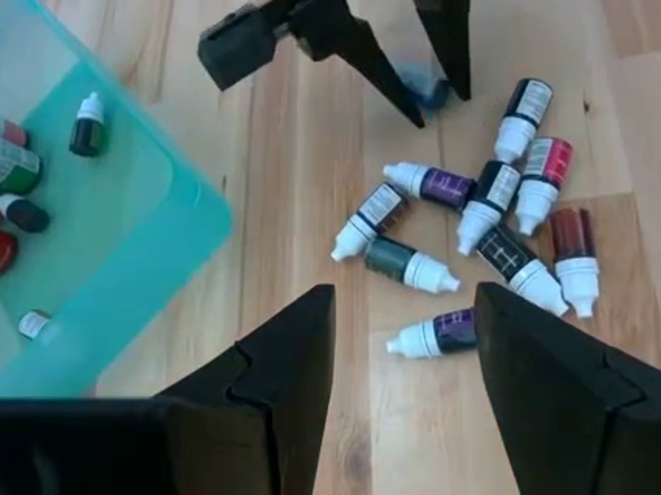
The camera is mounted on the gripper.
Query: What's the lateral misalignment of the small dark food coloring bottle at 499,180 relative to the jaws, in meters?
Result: Maybe 0.055 meters right.
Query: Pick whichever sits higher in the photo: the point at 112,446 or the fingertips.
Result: In the photo, the fingertips appear higher than the point at 112,446.
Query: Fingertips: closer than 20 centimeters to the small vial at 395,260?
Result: Yes
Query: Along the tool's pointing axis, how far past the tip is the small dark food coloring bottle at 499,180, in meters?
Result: 0.136 meters from the fingertips.
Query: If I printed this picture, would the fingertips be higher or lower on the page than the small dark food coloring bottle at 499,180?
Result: In the picture, the fingertips appear lower than the small dark food coloring bottle at 499,180.
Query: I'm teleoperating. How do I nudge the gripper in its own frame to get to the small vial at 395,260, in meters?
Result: Move 0.005 meters right, 0.046 meters down and 0.127 meters forward.
